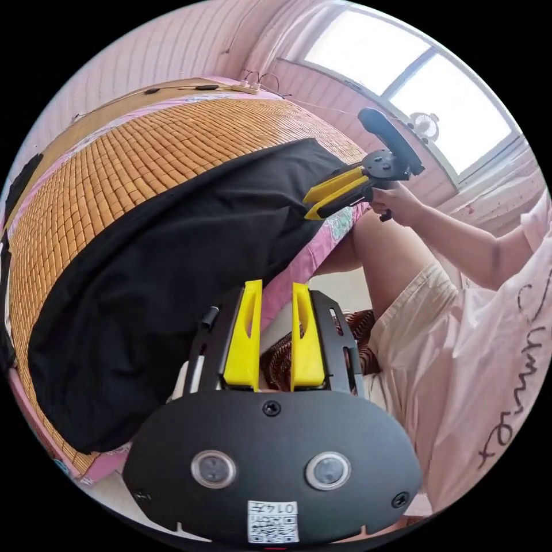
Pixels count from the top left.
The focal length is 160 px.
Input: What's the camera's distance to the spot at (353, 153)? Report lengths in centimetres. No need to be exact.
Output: It's about 64 centimetres away.
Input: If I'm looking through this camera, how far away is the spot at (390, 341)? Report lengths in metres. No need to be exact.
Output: Depth: 0.27 metres.
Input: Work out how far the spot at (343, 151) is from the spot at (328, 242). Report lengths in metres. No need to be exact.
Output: Around 0.60 metres.
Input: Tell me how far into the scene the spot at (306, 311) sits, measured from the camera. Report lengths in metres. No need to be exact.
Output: The camera is 0.10 metres from the spot at (306, 311).
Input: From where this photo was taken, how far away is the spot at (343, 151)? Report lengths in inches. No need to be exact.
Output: It's roughly 24 inches from the lens.
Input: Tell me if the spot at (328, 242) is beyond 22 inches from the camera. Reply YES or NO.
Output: NO
